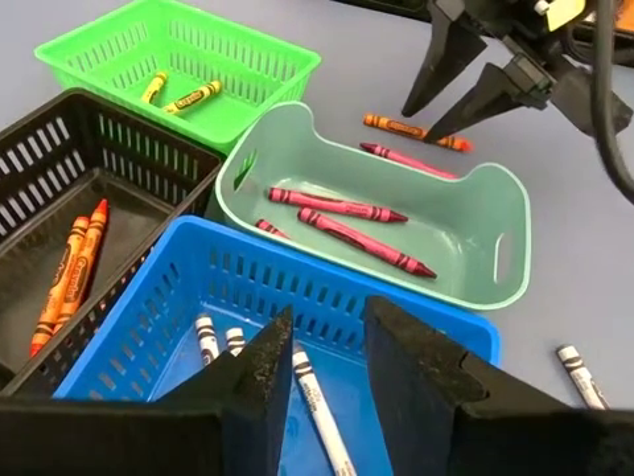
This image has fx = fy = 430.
Is the surface at (482, 90) less than 6 inches from the camera? Reply YES or NO. Answer: NO
Judge whether the surface at (423, 151) lies more than 8 inches away from the camera. Reply YES or NO. Answer: YES
Need depth of the surface at (85, 360) from the camera. Measure in inches. Answer: 5.8 inches
What's the distance from my viewpoint to the surface at (367, 333)? Measure in inches. Answer: 3.9 inches
